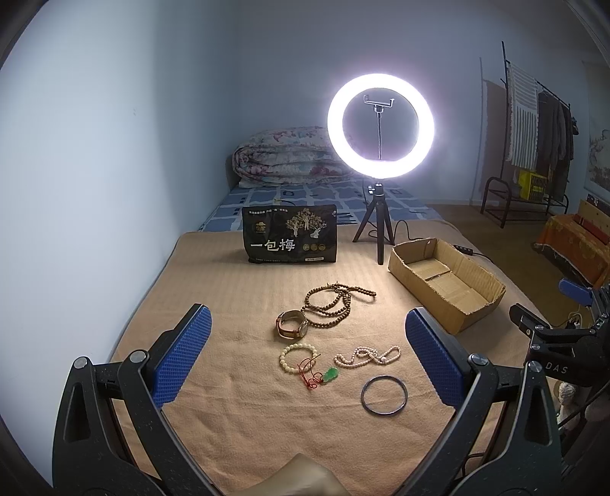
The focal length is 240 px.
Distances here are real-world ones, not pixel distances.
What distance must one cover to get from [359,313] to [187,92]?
0.899 meters

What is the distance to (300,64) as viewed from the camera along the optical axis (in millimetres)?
1325

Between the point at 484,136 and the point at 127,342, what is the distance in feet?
8.810

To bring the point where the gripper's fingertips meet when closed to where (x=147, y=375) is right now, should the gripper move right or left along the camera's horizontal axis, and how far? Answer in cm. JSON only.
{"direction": "left", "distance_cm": 5.5}

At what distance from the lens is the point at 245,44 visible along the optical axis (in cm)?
121.1

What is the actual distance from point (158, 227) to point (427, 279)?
716 mm

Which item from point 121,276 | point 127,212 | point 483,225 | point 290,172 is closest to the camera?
point 121,276

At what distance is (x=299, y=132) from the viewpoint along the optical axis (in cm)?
122.6

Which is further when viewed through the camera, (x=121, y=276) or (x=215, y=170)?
(x=215, y=170)

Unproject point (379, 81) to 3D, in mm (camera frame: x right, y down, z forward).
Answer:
(164, -356, 419)

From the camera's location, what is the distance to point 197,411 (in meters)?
0.248

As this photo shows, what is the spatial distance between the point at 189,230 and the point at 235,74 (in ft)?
3.899

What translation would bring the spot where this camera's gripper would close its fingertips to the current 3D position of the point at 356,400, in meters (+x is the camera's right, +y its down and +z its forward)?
(0.073, 0.193, 0.145)

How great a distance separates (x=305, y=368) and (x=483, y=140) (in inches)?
95.16

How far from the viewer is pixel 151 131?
0.489m

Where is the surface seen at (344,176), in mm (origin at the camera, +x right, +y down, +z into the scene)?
(219, -370, 1317)

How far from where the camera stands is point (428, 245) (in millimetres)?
562

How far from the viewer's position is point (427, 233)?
0.720m

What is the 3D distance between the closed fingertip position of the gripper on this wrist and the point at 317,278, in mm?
411

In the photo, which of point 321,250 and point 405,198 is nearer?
point 321,250

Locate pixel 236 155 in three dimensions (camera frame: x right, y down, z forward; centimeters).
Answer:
(-37.3, -46.0, 117.2)

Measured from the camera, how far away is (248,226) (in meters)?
0.569

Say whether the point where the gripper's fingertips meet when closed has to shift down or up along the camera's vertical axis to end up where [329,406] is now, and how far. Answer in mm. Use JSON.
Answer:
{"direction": "down", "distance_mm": 197}

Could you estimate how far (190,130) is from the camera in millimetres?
729

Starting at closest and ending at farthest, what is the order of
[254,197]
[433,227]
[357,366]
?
1. [357,366]
2. [433,227]
3. [254,197]

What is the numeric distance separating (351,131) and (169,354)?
1.804ft

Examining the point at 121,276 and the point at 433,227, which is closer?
the point at 121,276
